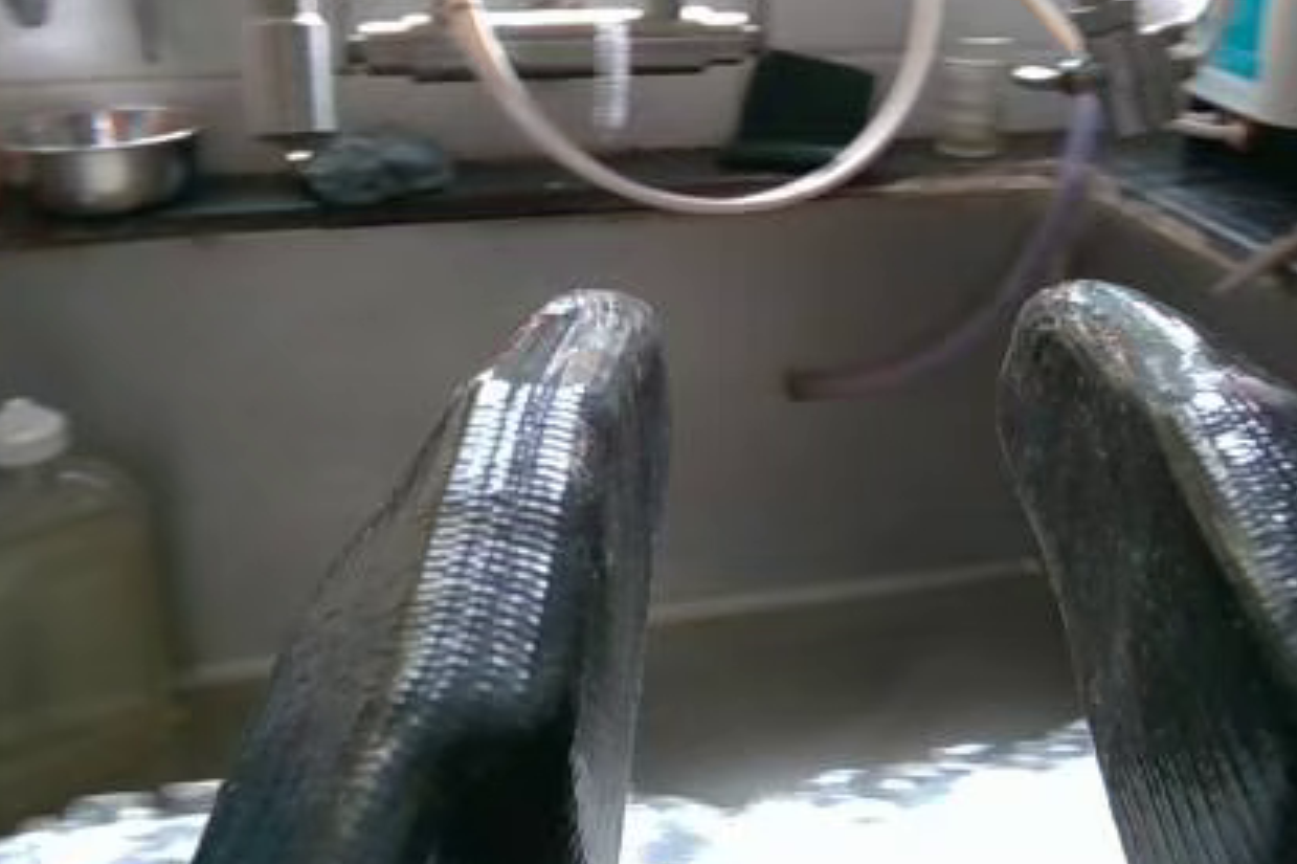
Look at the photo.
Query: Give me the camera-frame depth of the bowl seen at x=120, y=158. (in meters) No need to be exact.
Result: around 0.52 meters
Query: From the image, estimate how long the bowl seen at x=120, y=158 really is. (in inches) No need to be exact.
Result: around 3 inches
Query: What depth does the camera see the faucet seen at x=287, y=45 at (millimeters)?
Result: around 360 millimeters
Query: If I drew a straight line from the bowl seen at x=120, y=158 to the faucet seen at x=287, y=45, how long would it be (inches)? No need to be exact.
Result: around 8 inches
